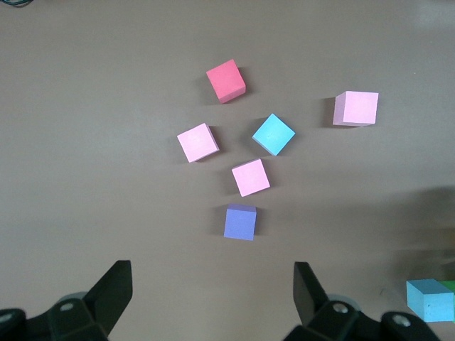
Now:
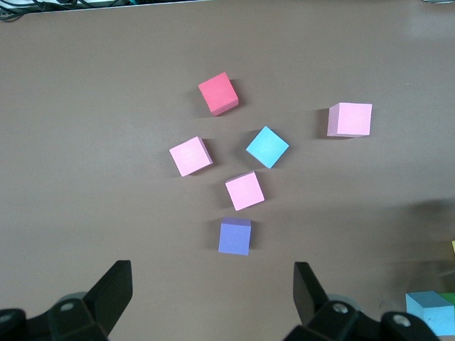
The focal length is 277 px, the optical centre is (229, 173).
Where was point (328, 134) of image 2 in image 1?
[334, 123]
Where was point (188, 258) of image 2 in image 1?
[193, 243]
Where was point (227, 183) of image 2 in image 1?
[233, 170]
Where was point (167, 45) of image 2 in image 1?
[175, 32]
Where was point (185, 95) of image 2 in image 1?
[192, 82]
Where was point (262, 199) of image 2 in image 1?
[268, 185]
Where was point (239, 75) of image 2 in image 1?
[247, 63]
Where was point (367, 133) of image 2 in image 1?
[373, 122]
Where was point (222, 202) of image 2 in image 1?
[228, 188]
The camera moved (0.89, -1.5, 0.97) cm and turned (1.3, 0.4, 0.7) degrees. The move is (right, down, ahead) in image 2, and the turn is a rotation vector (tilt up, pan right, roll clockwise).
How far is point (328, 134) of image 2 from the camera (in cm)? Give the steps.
Match in image 1: (334, 123)
Lens distortion: small
With the camera's turn undone = (334, 123) rotated by (-1.3, -0.4, -0.7) degrees = (331, 128)
Disparity in y = 128 - 134 = -6 px, too small to triangulate
Estimated depth ≈ 58.1 cm
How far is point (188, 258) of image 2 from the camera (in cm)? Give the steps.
Match in image 1: (193, 243)
Lens distortion: small
With the camera's turn undone = (193, 243) rotated by (-1.3, -0.4, -0.7) degrees = (192, 250)
Disparity in y = 250 - 258 = -8 px, too small to triangulate
Estimated depth ≈ 62.4 cm
